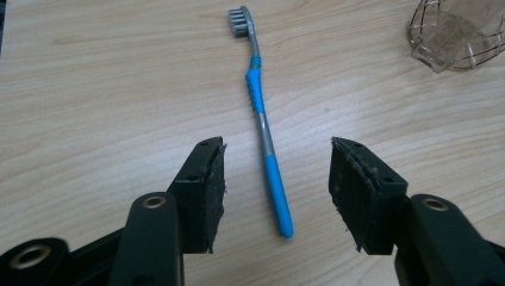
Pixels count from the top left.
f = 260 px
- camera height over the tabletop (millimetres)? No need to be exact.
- It's 158 mm up.
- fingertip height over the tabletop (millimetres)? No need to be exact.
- The drop is 54 mm.
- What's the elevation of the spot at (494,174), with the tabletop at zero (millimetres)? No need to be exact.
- It's 0 mm up.
